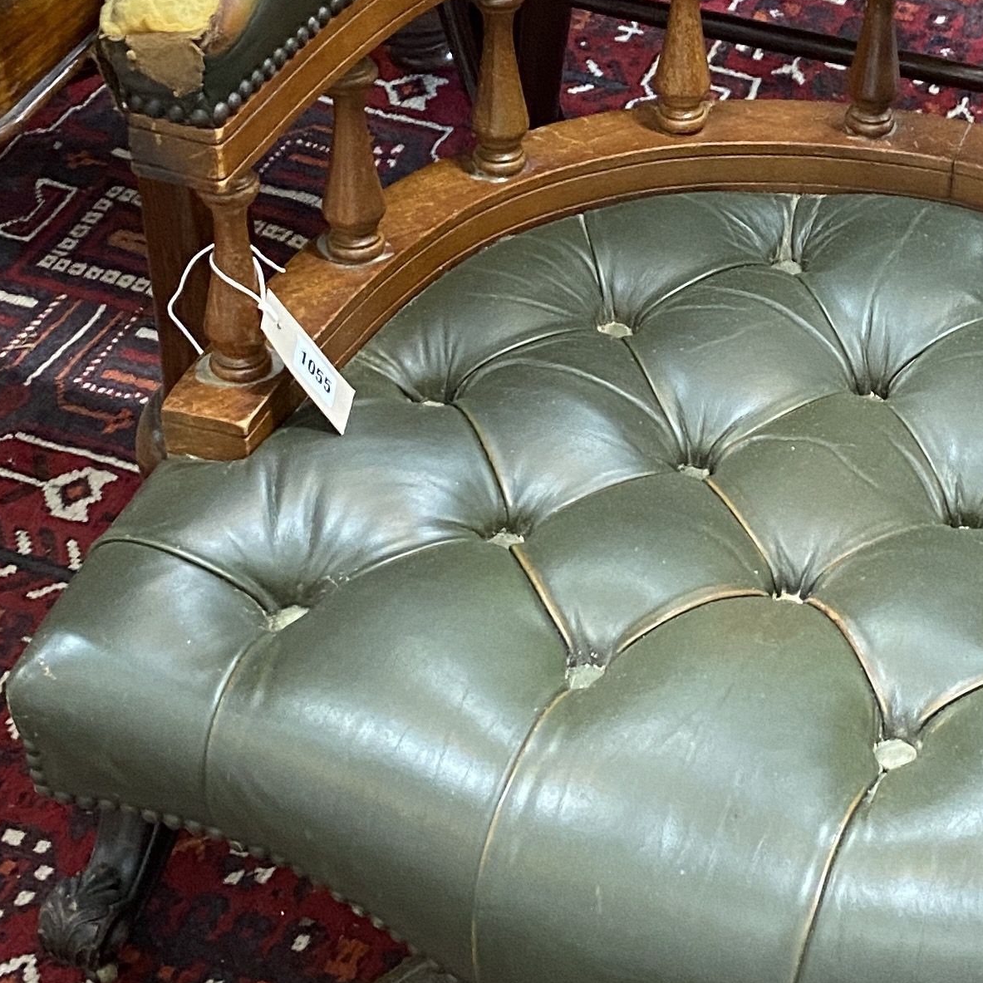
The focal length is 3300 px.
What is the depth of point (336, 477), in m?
1.37
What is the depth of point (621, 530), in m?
1.36
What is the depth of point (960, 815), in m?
1.26
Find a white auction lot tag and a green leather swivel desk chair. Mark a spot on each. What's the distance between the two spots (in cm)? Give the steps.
White auction lot tag: pixel (275, 336), depth ≈ 136.2 cm
Green leather swivel desk chair: pixel (871, 358), depth ≈ 146.8 cm
Offset across the image ≈ 24.7 cm
Depth offset = 146.8 - 136.2 = 10.6 cm
Total distance = √(offset across the image² + depth offset²) = √(24.7² + 10.6²) = 26.9 cm
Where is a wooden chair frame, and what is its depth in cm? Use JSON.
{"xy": [833, 159], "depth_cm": 153.6}
